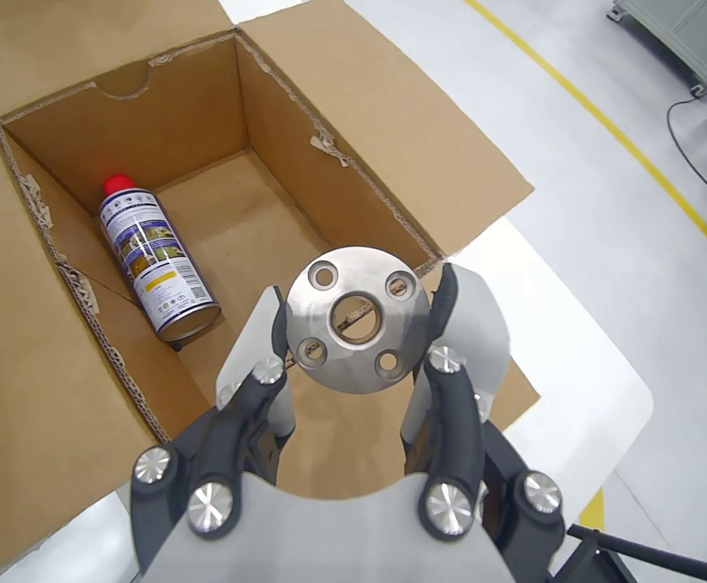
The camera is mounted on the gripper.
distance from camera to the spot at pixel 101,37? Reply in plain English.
Measured from the camera, the spot at pixel 101,37 is 25.2 centimetres away.
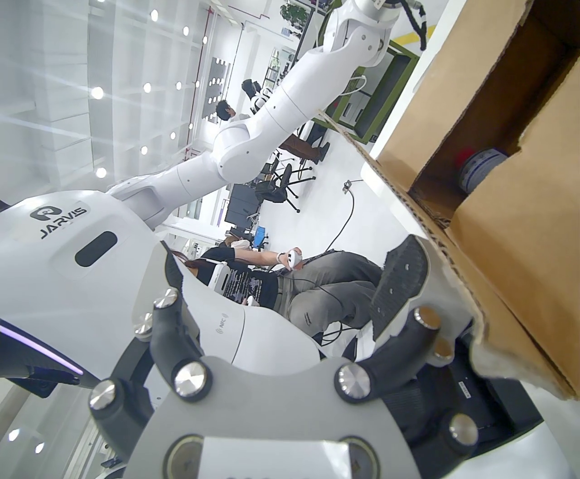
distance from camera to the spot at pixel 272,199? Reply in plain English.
Measured from the camera, the spot at pixel 272,199 is 352.0 centimetres away.
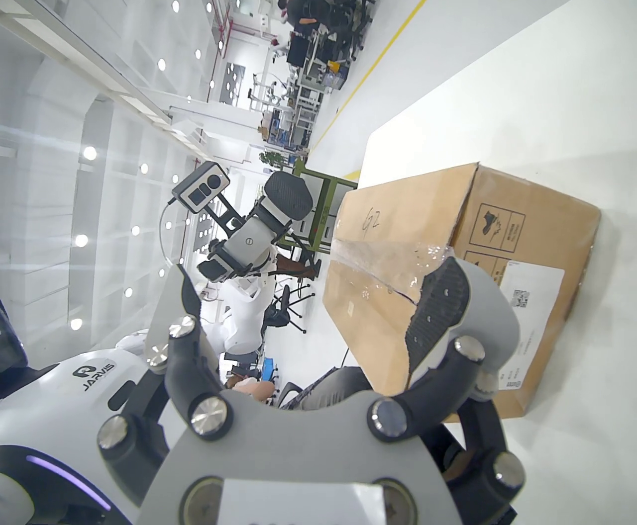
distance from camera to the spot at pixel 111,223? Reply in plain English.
Measured from the camera, the spot at pixel 111,223 is 446.8 centimetres away.
